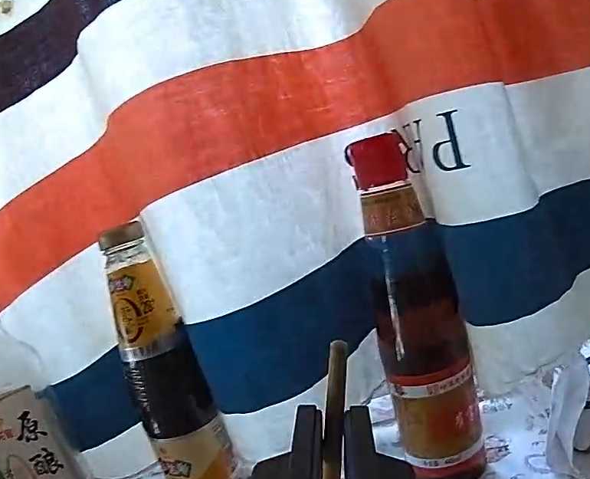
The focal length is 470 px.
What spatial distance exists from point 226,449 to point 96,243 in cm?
18.2

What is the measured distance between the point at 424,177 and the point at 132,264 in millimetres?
197

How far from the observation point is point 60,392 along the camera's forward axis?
337mm

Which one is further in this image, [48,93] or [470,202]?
[48,93]

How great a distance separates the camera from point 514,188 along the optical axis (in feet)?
0.816

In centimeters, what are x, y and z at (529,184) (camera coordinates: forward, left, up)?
(25.3, -13.7, 3.6)

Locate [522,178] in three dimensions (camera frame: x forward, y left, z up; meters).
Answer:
(0.250, -0.131, 0.038)

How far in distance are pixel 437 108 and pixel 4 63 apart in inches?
12.54

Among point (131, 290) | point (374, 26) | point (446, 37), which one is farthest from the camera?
point (131, 290)

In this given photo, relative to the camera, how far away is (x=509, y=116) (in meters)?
0.247

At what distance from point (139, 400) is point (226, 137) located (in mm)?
187

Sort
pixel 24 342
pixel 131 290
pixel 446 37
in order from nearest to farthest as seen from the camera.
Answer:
pixel 446 37 < pixel 131 290 < pixel 24 342

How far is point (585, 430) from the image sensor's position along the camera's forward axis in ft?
0.919

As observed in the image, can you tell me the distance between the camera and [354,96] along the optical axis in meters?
0.326

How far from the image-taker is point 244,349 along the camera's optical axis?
27.9 centimetres

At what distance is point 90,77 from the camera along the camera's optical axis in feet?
0.925

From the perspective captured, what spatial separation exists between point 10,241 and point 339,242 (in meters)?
0.250

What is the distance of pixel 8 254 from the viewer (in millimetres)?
318

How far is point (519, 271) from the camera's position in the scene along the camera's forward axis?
25.9 centimetres

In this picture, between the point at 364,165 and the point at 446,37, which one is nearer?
the point at 446,37

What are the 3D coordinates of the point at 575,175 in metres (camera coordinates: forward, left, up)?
(0.276, -0.187, 0.049)

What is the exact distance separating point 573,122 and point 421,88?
0.105 meters

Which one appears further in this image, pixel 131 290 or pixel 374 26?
pixel 131 290
